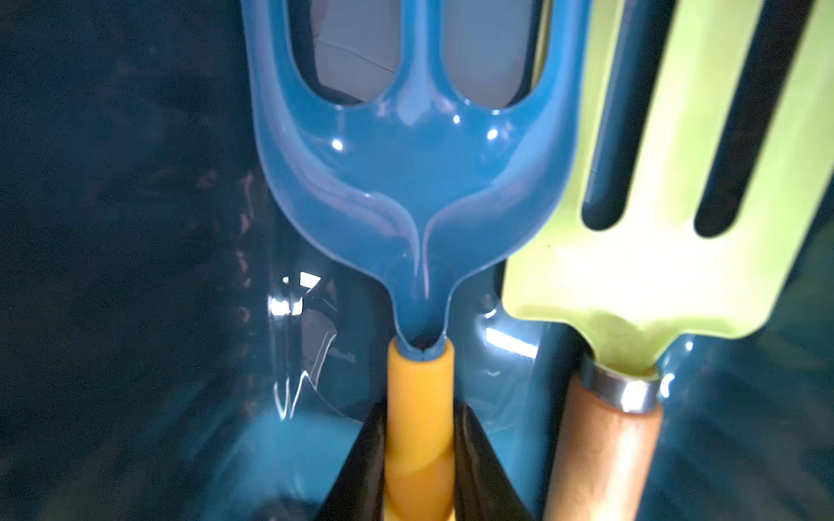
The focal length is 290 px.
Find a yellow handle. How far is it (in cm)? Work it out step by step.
Position in the image: (421, 382)
Edges: (386, 429), (453, 430)
Size in the image = √((453 − 386)² + (430 − 429)²) = 67 px
Physical size ≈ 1.8 cm
Distance = focal length × physical size / size in the image = 290 × 1.8 / 67 = 7.8 cm
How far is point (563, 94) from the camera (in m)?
0.064
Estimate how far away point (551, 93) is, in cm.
6.4
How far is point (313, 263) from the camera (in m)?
0.093
